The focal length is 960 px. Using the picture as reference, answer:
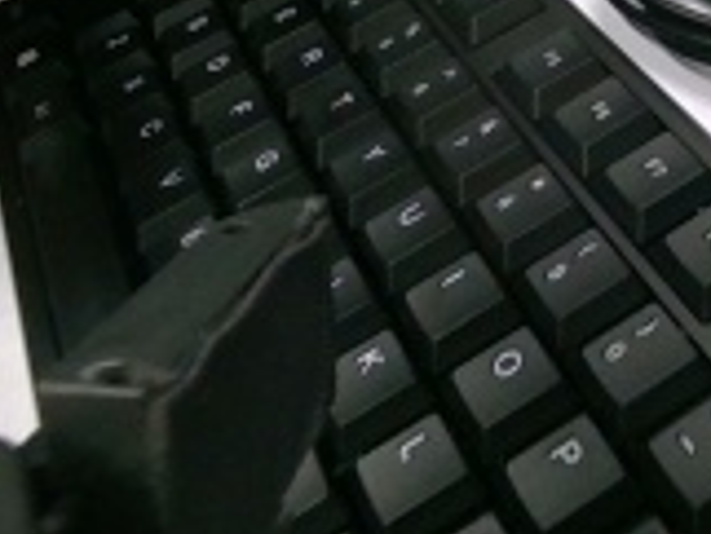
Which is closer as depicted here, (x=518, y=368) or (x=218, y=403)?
(x=218, y=403)

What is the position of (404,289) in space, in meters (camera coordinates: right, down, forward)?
(0.009, 0.004, 0.169)

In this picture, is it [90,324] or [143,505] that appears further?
[90,324]

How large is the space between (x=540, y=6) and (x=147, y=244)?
94 millimetres

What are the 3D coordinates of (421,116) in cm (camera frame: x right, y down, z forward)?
(1.3, -3.0, 19.2)

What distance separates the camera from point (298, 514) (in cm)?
15.2

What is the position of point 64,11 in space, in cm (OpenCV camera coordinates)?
(-7.4, -6.8, 26.9)

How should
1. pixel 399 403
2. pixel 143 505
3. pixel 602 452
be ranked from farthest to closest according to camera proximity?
1. pixel 399 403
2. pixel 602 452
3. pixel 143 505

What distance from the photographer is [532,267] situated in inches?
6.30

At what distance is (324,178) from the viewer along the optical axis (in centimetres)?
19.9

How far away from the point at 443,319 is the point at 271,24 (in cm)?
10.1

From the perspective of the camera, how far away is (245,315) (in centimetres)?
7.6

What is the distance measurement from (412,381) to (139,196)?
3.23 inches

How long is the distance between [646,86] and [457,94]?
3.8 cm

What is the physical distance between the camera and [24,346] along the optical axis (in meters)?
0.20

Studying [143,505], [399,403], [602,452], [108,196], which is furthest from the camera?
[108,196]

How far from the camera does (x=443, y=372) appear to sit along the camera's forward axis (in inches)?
6.30

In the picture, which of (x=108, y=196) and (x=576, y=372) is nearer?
(x=576, y=372)

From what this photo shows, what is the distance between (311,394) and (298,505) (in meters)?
0.07

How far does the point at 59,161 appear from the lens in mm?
228

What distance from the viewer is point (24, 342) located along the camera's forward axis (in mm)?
204

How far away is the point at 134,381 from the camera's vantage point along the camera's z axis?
6.7cm

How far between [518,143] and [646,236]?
33mm
